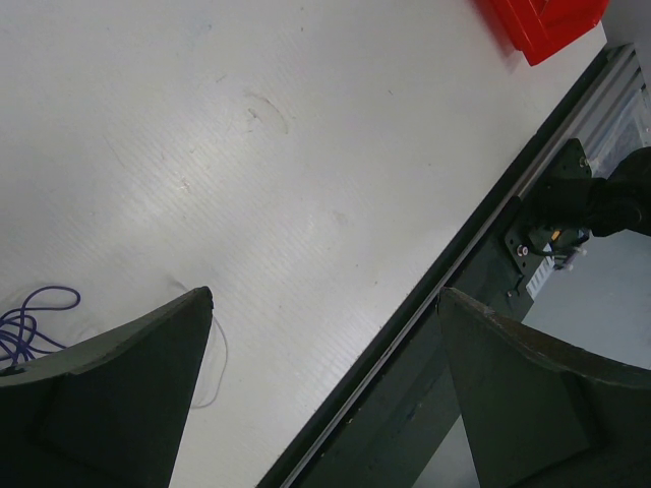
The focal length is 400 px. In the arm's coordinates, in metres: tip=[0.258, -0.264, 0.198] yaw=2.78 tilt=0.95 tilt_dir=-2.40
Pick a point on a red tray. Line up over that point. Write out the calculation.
Red tray: pixel (541, 25)
Going straight down, the gripper lands at: (201, 258)
Error right in the picture ≈ 0.344 m
Error up in the picture ≈ 0.233 m
Picture right, in the arm's axes = (cos(yaw), sin(yaw)) = (cos(2.78), sin(2.78)) = (-0.935, 0.354)
Picture up, in the arm's axes = (-sin(yaw), cos(yaw)) = (-0.354, -0.935)
Move = error right × picture right + error up × picture up = 0.344 × (-0.935, 0.354) + 0.233 × (-0.354, -0.935) = (-0.404, -0.096) m
Goal = tip + move = (0.258, -0.264) + (-0.404, -0.096) = (-0.146, -0.360) m
Length of the move = √((-0.404)² + (-0.096)²) = 0.415 m
Lined up to begin with (within 0.02 m)? 0.415 ≥ 0.02, so no
